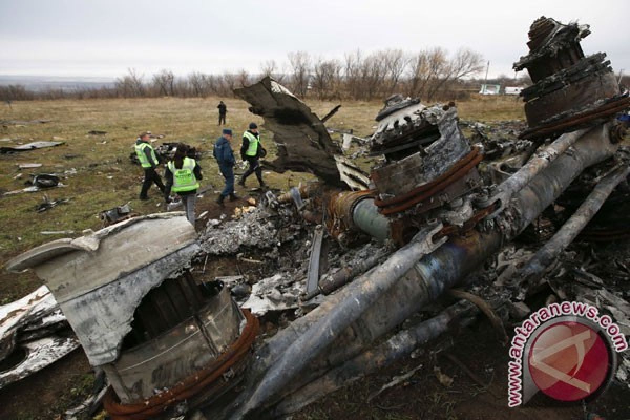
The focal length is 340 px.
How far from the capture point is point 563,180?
2.63 m

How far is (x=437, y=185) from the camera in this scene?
1795 mm

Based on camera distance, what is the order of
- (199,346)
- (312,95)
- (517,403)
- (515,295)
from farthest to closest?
(312,95) → (515,295) → (517,403) → (199,346)

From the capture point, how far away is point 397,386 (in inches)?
99.3

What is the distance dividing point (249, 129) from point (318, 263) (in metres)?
5.33

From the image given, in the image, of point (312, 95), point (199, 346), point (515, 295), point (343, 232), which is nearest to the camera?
point (199, 346)

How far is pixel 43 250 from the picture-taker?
3.89ft

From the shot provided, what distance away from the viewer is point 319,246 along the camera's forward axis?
4.19 meters

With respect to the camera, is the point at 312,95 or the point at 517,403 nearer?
the point at 517,403

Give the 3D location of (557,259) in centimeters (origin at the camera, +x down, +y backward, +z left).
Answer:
(38, -267, -190)

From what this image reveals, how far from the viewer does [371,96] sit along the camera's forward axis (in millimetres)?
33219

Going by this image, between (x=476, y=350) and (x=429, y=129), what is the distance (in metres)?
1.85

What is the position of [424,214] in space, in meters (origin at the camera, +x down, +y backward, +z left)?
(0.03, -1.96, -0.63)

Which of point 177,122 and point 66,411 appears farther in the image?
point 177,122

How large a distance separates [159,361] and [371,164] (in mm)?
8725

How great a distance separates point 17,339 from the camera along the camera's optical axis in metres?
3.41

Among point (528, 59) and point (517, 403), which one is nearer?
point (517, 403)

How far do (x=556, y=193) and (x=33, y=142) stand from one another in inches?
712

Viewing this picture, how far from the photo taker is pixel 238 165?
1074cm

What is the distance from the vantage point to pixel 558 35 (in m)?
2.75

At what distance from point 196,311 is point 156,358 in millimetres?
228

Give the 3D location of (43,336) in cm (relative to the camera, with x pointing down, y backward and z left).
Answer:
(133, -358, 285)

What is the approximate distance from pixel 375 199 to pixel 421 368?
4.79 feet
